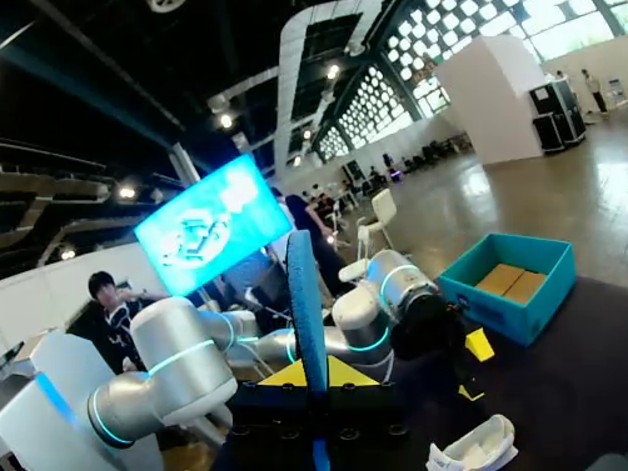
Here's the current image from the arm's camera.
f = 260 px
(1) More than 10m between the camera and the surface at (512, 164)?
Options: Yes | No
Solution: No
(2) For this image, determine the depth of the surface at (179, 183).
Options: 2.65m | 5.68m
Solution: 5.68m
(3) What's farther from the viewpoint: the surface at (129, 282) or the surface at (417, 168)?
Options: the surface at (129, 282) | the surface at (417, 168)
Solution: the surface at (417, 168)
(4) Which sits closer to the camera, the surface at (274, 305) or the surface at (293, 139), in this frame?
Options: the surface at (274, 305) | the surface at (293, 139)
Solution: the surface at (274, 305)
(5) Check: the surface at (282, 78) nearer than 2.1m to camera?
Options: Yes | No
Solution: No
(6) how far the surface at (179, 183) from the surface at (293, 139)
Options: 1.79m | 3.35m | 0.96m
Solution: 3.35m
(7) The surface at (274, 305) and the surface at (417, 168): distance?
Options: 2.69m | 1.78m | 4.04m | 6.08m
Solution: 6.08m
